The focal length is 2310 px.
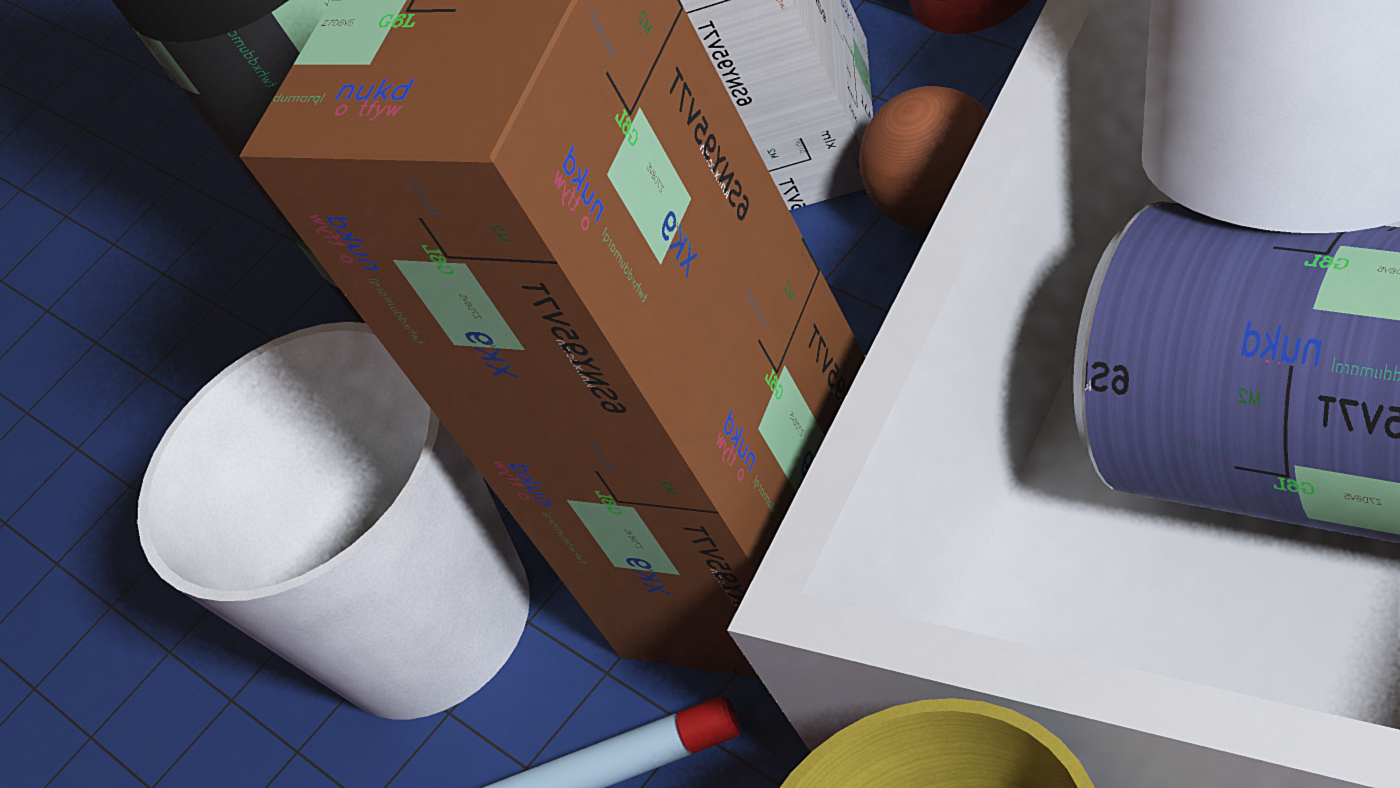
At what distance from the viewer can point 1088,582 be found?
1.942 ft

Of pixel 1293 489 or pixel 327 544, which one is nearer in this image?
pixel 1293 489

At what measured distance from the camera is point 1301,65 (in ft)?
1.706

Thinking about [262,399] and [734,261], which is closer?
[734,261]

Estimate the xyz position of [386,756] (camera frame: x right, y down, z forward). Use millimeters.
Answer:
(-88, 102, 648)

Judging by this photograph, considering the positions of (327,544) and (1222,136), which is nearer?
(1222,136)

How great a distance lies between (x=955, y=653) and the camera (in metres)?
0.506

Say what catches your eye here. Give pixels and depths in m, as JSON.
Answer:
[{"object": "cup", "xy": [309, 495], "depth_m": 0.667}]

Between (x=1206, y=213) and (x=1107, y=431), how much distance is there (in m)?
0.057

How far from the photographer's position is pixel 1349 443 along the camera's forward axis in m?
0.520

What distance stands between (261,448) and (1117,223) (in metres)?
0.250

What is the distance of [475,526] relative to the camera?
2.037 ft

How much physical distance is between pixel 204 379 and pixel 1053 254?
30.7cm

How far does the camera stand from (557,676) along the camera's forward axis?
642 mm

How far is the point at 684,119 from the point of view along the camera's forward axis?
0.519 metres

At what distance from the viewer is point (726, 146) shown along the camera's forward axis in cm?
53.6

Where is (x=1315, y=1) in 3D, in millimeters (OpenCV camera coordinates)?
(136, -87, 511)

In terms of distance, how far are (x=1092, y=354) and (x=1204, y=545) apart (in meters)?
0.068
